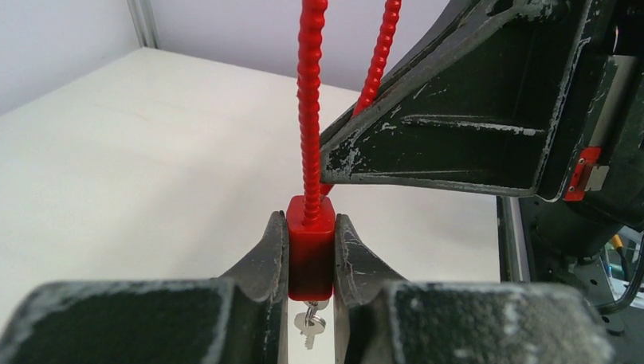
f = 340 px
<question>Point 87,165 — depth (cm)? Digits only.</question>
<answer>43.4</answer>
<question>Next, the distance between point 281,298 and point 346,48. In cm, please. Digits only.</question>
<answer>62.6</answer>
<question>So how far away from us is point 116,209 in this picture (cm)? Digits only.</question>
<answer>38.3</answer>
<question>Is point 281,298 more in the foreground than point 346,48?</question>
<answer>yes</answer>
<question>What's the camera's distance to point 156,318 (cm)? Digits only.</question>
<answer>3.3</answer>
